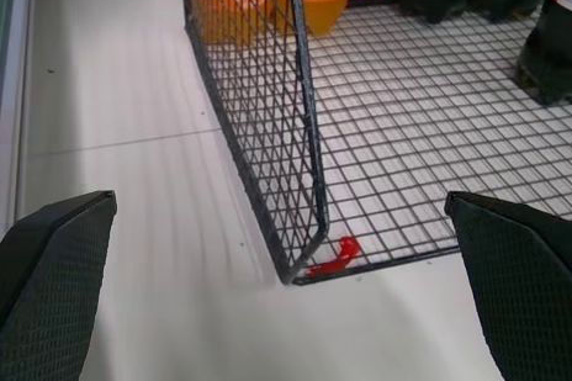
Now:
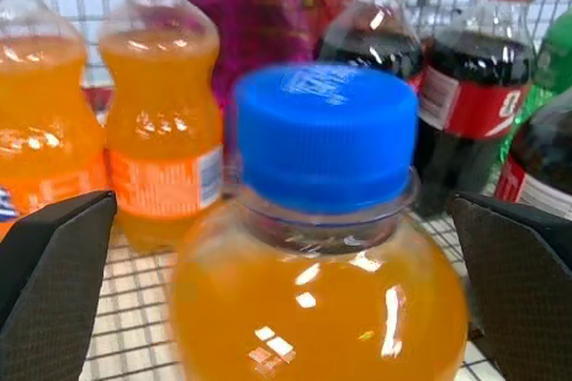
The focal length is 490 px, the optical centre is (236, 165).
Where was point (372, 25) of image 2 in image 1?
out of view
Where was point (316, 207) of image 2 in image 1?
moved
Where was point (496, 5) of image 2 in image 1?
out of view
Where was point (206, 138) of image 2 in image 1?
out of view
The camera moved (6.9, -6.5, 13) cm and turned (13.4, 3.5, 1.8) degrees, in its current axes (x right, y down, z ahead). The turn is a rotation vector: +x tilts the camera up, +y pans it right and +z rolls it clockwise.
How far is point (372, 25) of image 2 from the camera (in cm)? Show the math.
Same point in image 1: out of view, so can't triangulate
Depth by eye ≈ 25.5 cm
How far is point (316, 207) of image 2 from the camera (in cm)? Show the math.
Same point in image 1: it moved, so can't triangulate
Depth by eye ≈ 7.6 cm
